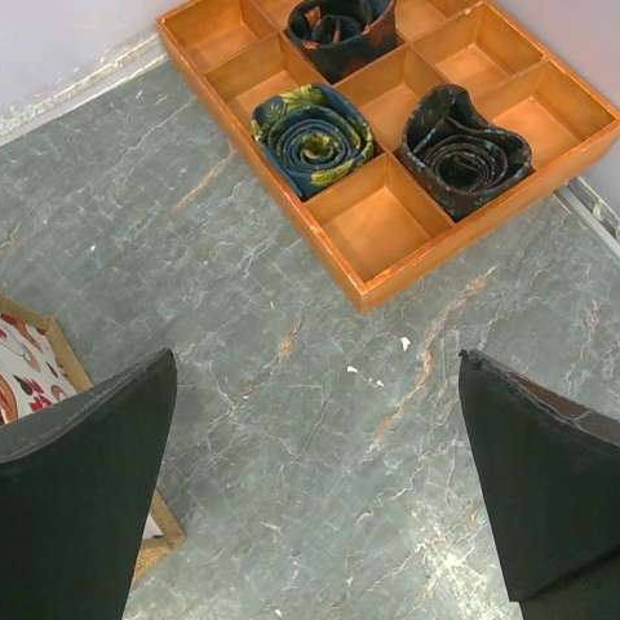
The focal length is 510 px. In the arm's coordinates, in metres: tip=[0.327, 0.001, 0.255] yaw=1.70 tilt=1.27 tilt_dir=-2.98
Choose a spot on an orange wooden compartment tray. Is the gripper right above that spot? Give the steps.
Orange wooden compartment tray: at (377, 231)
Going straight down, the gripper lands at: (351, 455)
Error right in the image ≈ 0.028 m
Error up in the image ≈ 0.184 m
Image right, in the arm's axes = (cos(yaw), sin(yaw)) = (cos(1.70), sin(1.70)) = (-0.129, 0.992)
Image up, in the arm's axes = (-sin(yaw), cos(yaw)) = (-0.992, -0.129)
Move = error right · image right + error up · image up = 0.028 · (-0.129, 0.992) + 0.184 · (-0.992, -0.129) = (-0.186, 0.004) m
Target = tip + move = (0.327, 0.001) + (-0.186, 0.004) = (0.141, 0.005) m
Length of the move = √((-0.186)² + 0.004²) = 0.186 m
Lined up (within 0.02 m)? 0.186 ≥ 0.02, so no
